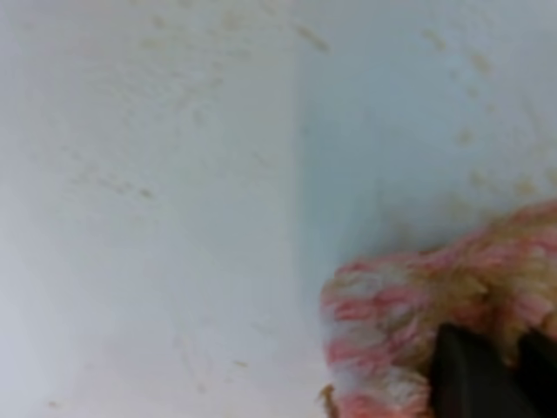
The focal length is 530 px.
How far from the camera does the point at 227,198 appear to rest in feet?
0.497

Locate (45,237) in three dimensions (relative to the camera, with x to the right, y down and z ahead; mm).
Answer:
(-66, 4, 159)

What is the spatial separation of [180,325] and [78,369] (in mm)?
35

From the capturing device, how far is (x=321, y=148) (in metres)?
0.147

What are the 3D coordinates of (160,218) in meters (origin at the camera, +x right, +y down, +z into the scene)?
(-0.032, -0.002, 0.155)

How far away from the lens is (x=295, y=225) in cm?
15.1

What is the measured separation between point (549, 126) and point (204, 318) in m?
0.109

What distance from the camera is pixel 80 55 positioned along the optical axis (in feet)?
0.493

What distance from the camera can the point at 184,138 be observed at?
0.151 meters

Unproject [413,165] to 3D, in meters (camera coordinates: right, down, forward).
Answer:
(0.040, -0.016, 0.145)

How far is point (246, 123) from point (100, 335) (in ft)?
0.255

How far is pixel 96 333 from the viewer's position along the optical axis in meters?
0.162

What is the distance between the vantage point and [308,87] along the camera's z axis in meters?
0.145

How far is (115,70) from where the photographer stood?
15.0 centimetres

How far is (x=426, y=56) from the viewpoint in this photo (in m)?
0.141

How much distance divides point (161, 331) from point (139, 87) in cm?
7.1

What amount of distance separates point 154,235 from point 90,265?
22mm

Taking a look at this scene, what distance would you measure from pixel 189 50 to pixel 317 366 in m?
0.097
